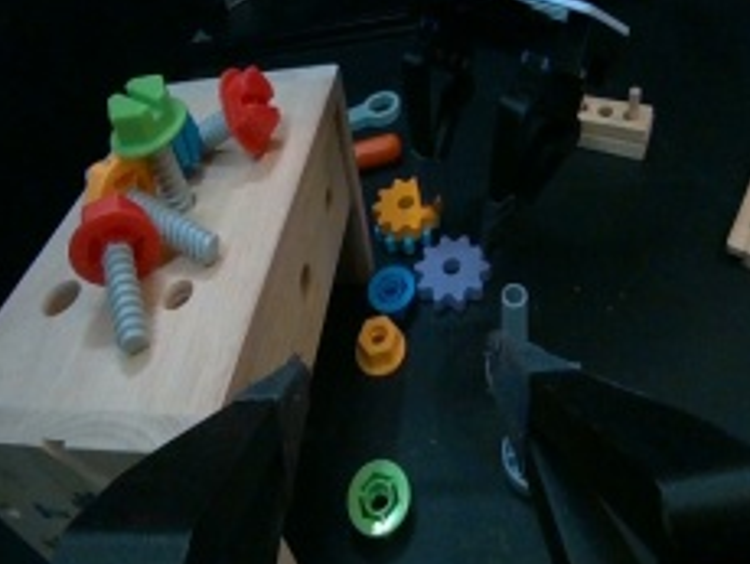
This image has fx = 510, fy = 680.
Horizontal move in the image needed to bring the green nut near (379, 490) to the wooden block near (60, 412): left.
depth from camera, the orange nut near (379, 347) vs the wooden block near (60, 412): farther
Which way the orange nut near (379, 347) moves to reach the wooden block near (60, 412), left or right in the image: left.
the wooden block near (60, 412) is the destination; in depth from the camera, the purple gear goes closer
